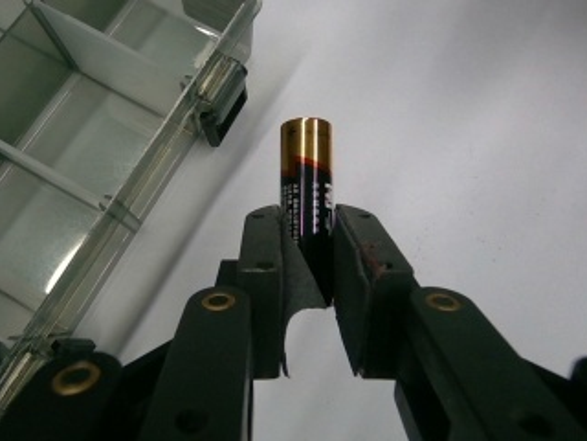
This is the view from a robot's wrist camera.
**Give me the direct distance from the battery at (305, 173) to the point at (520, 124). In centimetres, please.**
~26.7 centimetres

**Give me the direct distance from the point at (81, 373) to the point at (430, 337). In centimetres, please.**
~5.4 centimetres

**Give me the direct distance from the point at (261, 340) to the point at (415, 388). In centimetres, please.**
~3.0 centimetres

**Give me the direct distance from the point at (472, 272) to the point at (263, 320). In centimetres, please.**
~20.8 centimetres

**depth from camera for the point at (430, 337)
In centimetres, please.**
Around 6.5 centimetres.

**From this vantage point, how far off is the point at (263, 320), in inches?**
3.1 inches or so.

